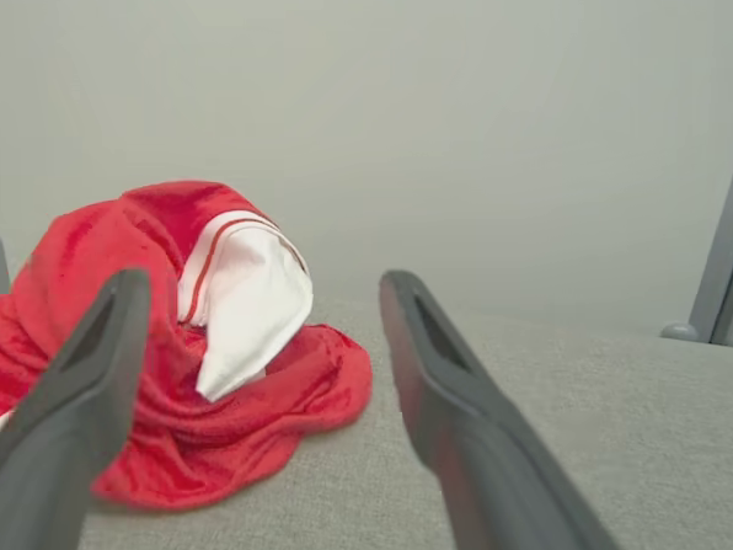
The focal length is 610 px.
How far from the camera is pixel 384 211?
2.470 ft

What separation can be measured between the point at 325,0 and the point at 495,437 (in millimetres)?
676

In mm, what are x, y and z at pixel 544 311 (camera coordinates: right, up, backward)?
(214, -45, -771)

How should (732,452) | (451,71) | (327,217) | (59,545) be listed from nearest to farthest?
(59,545), (732,452), (451,71), (327,217)

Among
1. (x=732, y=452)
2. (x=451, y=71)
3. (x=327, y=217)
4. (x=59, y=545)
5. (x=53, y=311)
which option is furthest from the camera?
(x=327, y=217)

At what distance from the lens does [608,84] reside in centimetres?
66.1

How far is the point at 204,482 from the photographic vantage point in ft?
0.93

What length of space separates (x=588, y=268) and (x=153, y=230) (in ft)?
1.85

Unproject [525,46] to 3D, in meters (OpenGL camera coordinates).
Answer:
(0.168, 0.242, -0.656)

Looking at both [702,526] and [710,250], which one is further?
[710,250]

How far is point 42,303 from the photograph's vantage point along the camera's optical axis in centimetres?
28.5

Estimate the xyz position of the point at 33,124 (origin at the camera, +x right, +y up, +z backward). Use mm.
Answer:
(-460, 208, -778)

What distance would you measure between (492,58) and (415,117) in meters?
0.10

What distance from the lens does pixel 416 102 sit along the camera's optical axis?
694mm

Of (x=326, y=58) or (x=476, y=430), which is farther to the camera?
(x=326, y=58)

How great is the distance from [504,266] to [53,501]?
721 millimetres

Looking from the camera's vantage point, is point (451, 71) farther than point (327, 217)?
No

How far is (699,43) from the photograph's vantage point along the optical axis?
63.5 cm

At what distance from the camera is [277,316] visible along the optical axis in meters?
0.31

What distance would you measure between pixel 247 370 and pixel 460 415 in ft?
0.74

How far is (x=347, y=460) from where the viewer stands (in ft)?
1.01

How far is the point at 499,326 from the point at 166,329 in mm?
277

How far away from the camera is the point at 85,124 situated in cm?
76.5
